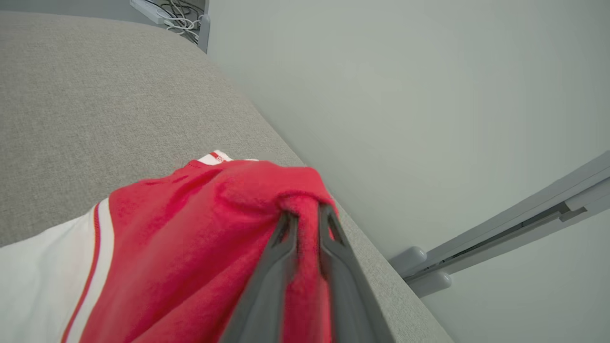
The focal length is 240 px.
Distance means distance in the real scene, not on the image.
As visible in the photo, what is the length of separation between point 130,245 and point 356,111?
46.0 centimetres

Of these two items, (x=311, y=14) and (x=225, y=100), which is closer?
(x=225, y=100)

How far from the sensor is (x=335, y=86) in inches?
20.77

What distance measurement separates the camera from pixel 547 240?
13.55 inches

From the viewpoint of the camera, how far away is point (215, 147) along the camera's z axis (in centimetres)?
27.0

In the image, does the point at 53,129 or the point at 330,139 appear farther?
the point at 330,139

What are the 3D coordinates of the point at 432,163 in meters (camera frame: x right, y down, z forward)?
(0.235, -0.014, 0.429)

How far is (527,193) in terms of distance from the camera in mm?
343

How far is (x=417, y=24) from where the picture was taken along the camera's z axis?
15.08 inches

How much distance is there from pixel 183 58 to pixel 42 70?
17.1cm

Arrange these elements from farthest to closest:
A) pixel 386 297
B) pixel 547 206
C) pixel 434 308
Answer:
pixel 434 308 > pixel 547 206 > pixel 386 297

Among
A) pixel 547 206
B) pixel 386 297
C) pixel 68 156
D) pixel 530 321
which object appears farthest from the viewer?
pixel 530 321

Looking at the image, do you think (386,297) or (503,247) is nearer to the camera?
(386,297)

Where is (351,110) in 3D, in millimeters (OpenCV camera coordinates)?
(105, -132, 516)

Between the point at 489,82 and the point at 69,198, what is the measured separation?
0.50m

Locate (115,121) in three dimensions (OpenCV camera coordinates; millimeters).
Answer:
(-188, -49, 231)

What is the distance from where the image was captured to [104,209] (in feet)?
0.55

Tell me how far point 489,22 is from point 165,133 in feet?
1.47

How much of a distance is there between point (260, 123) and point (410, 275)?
47.6 cm

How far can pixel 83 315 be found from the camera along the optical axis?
0.419 ft

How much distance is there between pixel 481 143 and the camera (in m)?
0.37

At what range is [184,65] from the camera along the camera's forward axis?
1.146 feet

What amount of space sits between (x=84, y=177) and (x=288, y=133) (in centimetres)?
52.3
